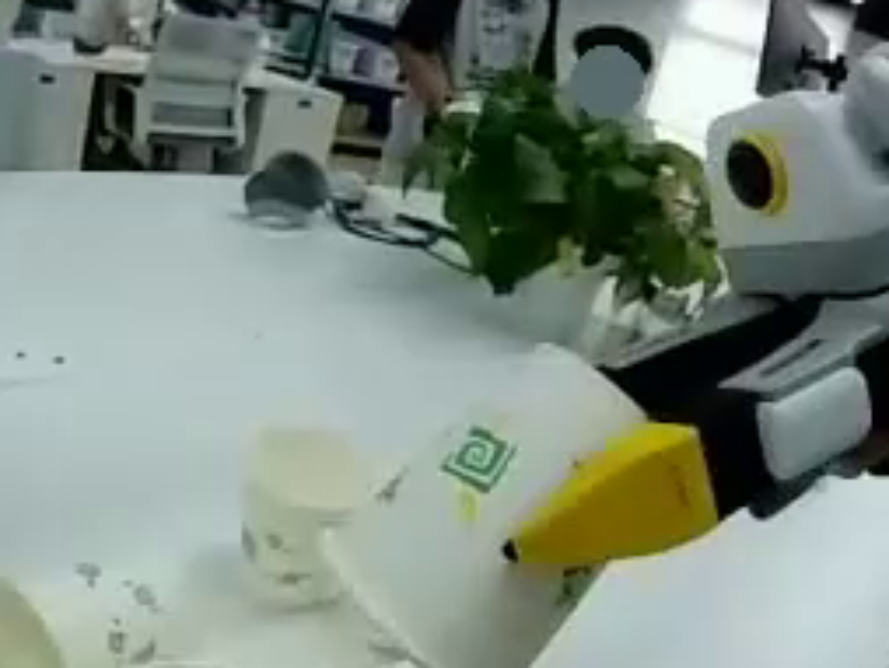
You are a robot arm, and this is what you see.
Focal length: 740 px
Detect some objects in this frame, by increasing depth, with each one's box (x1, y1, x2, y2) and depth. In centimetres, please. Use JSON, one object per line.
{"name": "green potted plant", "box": [410, 70, 721, 318], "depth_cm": 76.3}
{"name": "white office chair", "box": [133, 14, 262, 154], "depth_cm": 282.9}

